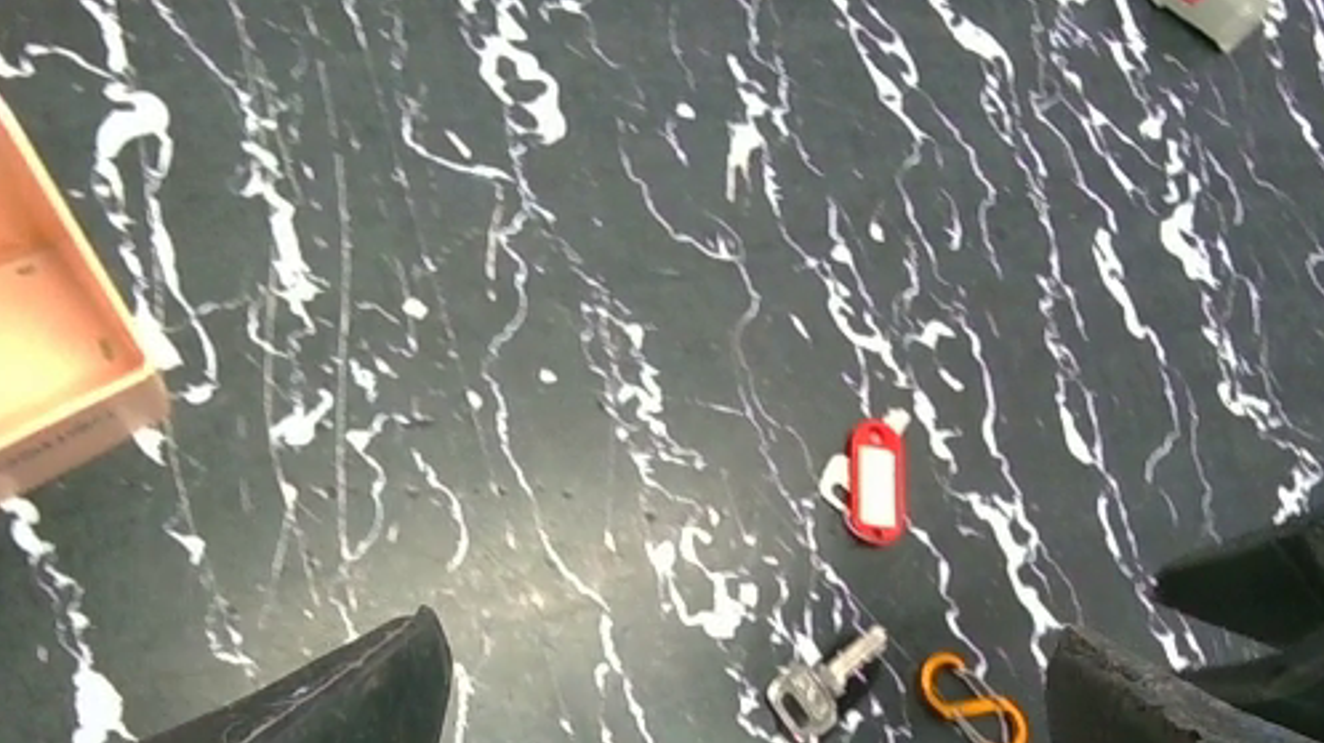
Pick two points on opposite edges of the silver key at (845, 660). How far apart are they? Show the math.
Real size ≈ 5.2 cm
Edges: (783, 723), (881, 625)
Apparent size = √((881 - 783)² + (723 - 625)²) = 139 px
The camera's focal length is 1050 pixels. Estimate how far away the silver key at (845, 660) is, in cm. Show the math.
Depth = focal length · real size / apparent size = 1050 · 5.2 / 139 = 39.3 cm
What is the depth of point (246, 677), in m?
0.305
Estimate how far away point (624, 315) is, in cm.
37.7
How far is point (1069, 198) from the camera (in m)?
0.476
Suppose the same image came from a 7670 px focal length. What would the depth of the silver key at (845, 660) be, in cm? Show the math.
Depth = focal length · real size / apparent size = 7670 · 5.2 / 139 = 286.9 cm
